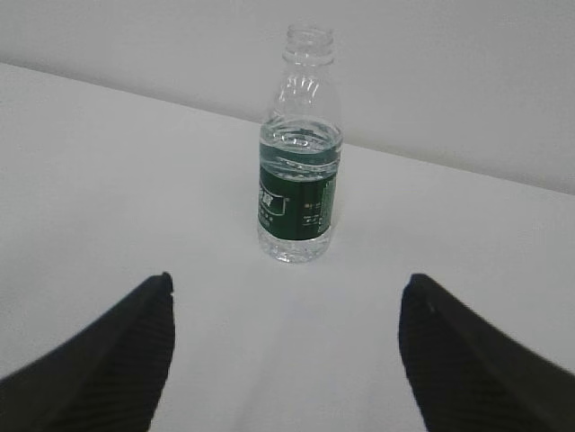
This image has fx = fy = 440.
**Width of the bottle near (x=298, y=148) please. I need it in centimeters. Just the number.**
5.9

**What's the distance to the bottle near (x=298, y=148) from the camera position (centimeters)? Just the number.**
29.9

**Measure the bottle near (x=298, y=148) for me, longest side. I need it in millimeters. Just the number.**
173

